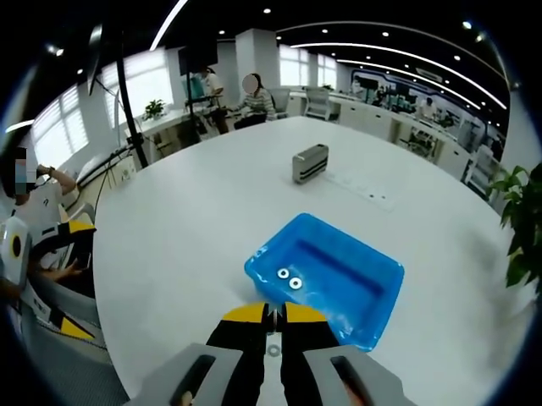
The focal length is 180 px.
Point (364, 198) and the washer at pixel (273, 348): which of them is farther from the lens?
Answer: Point (364, 198).
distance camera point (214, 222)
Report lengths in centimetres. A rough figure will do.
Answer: Around 32 centimeters.
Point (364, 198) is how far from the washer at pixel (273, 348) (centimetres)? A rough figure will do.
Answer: Around 34 centimeters.
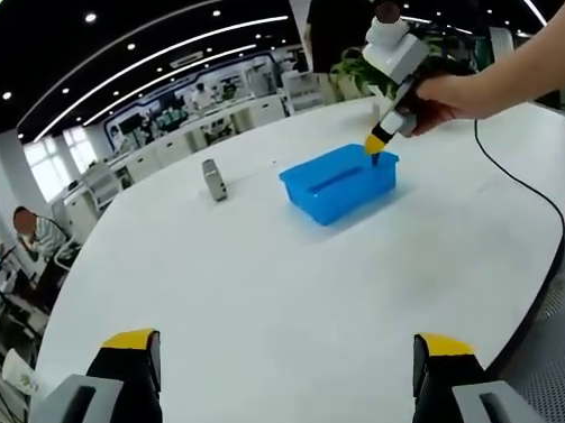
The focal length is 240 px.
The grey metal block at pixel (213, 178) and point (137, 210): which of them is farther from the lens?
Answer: Point (137, 210).
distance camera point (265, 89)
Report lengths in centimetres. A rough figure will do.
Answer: Around 305 centimeters.
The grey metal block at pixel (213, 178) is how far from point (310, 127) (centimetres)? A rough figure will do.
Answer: Around 48 centimeters.
